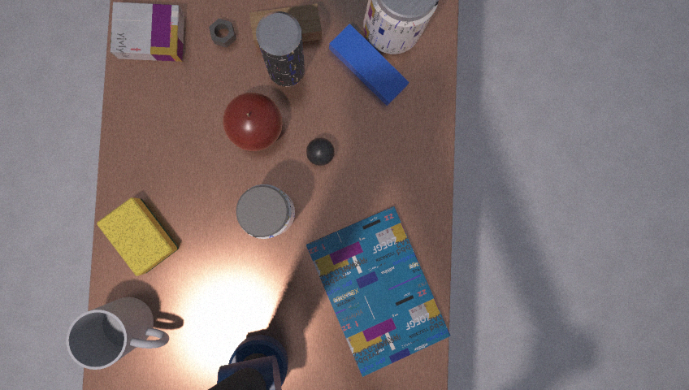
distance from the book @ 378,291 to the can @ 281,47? 34.8cm
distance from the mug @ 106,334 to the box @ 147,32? 41.8cm
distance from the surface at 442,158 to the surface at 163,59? 42.4cm
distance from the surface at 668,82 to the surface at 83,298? 180.7cm
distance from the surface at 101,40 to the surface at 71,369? 91.2cm
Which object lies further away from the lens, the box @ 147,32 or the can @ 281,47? The box
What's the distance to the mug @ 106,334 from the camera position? 62.7cm
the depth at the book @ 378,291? 64.2cm
